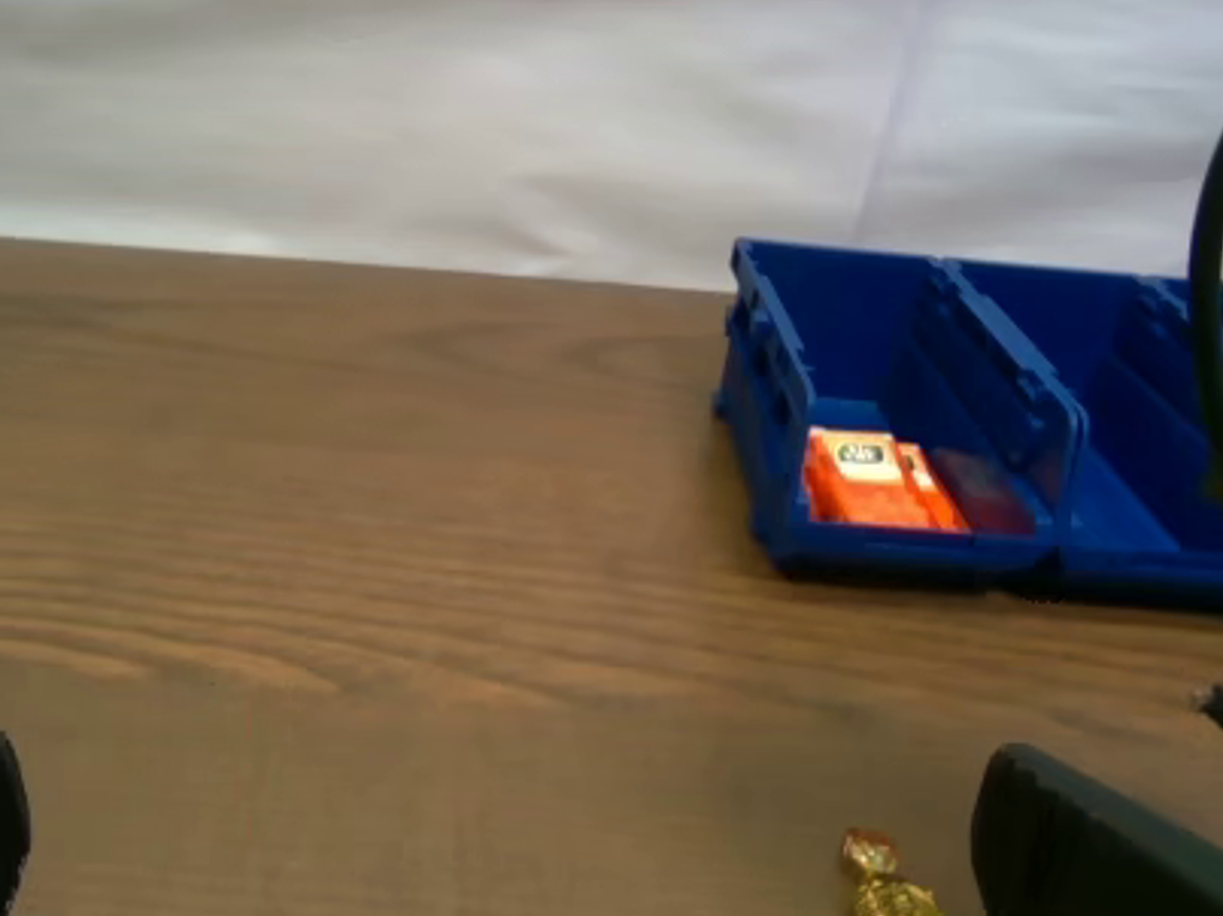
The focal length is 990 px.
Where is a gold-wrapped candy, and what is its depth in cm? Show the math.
Pixel: (887, 908)
Edge pixels: (852, 910), (936, 898)
Size in pixels = sqrt((936 - 852)^2 + (910 - 898)^2) = 85 px
Actual size: about 2.2 cm
Distance = focal length * actual size / size in pixels = 990 * 2.2 / 85 = 25.6 cm
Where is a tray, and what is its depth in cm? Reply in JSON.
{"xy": [863, 547], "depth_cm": 36.4}
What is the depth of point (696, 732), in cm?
31.7
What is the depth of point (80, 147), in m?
0.59
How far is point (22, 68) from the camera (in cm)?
57.4
